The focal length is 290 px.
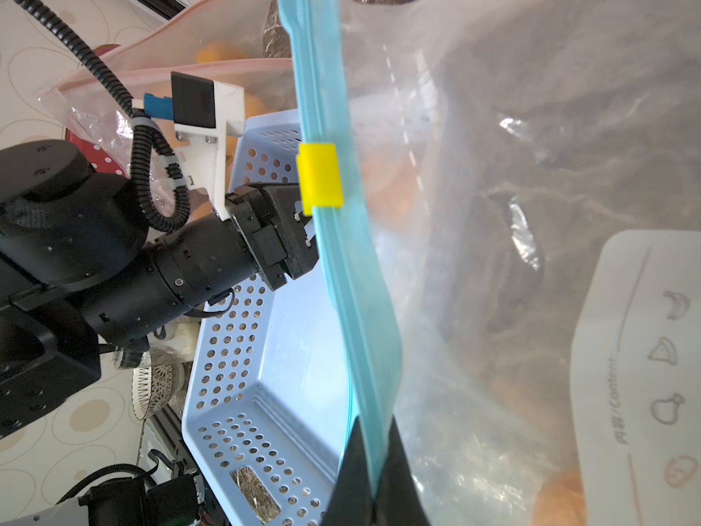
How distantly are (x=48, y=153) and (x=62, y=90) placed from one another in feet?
0.500

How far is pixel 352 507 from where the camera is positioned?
6.2 cm

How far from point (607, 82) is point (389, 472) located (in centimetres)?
24.3

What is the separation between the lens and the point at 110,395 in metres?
0.654

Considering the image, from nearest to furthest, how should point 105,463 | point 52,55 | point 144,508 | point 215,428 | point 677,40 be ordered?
1. point 677,40
2. point 215,428
3. point 144,508
4. point 52,55
5. point 105,463

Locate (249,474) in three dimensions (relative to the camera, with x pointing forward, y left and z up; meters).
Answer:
(0.301, 0.098, -0.195)

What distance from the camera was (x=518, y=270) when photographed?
0.199 metres

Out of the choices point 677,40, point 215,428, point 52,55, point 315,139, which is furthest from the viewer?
point 52,55

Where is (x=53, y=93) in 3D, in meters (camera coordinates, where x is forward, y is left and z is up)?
(0.261, 0.241, 0.129)

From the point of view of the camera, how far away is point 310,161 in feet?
0.236

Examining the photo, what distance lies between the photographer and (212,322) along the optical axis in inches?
13.60

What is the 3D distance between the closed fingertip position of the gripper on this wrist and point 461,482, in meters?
0.174

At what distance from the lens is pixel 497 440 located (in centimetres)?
19.9

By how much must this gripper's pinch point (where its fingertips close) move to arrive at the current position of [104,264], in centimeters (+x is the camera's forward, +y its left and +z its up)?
(8.2, 14.6, 5.0)

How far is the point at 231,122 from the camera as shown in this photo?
216 millimetres

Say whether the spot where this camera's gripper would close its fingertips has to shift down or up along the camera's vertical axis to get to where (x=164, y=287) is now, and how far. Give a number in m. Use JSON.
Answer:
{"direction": "up", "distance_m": 0.035}

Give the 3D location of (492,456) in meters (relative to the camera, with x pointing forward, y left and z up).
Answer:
(0.200, -0.101, -0.127)

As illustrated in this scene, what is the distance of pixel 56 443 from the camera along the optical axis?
0.609m

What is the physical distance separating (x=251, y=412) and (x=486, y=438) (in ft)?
0.953

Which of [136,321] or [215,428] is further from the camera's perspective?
[215,428]

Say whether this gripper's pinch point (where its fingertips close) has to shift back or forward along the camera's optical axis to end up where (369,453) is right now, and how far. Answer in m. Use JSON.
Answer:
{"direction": "back", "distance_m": 0.024}

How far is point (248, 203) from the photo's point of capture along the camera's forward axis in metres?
0.213

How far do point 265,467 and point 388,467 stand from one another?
30.1 centimetres

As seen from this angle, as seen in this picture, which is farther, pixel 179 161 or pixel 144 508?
pixel 144 508

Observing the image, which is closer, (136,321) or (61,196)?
(61,196)

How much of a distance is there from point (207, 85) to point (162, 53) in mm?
146

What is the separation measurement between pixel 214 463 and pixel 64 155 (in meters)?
0.279
